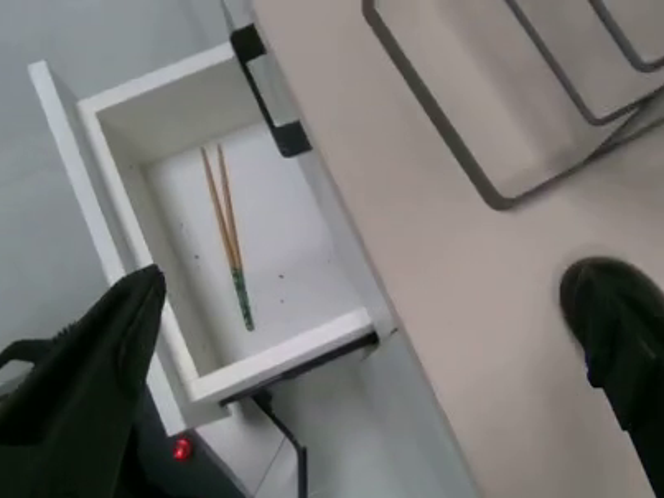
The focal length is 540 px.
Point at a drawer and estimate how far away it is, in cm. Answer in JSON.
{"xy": [134, 131], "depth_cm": 58.3}
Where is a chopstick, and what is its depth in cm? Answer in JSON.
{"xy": [229, 233], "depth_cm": 65.2}
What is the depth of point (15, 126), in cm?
107.7
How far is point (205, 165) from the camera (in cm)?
66.1
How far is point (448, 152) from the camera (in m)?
0.232
